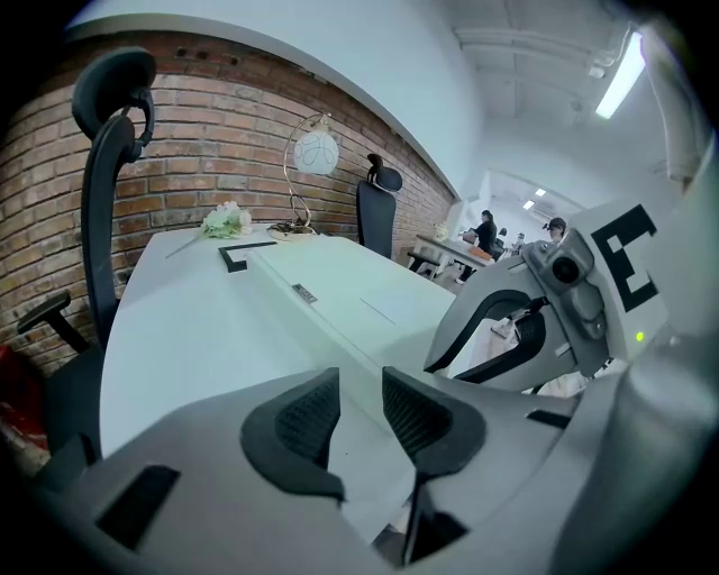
| depth of the surface at (378, 226) | 914 mm |
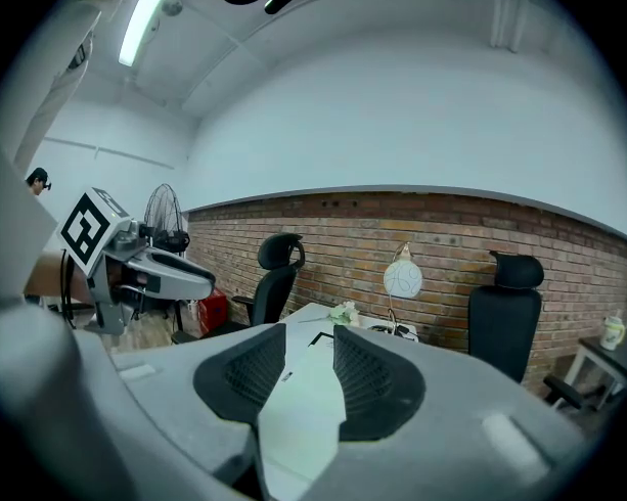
| depth of the surface at (284, 179) | 902 mm |
